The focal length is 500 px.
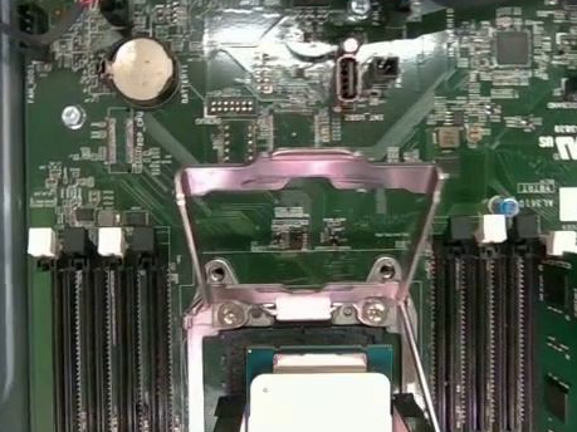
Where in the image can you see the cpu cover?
(313, 167)

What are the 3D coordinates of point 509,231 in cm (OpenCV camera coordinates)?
(6.9, 0.5, 15.4)

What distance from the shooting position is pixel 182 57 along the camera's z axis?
0.536 ft

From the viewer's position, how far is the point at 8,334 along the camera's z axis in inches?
6.16

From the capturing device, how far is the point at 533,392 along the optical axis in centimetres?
16.2

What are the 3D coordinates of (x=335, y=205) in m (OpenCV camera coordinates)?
(0.015, -0.004, 0.165)

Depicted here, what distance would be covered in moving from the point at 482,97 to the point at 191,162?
9.9 cm

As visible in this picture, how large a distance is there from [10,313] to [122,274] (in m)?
0.037

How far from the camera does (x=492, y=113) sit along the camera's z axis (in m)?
0.166

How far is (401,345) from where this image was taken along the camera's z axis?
164mm

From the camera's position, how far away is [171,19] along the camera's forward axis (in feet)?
0.534

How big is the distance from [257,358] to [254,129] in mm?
73

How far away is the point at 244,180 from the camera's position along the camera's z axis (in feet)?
0.376

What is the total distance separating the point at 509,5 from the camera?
16.5 cm

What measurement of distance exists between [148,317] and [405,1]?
0.127 metres
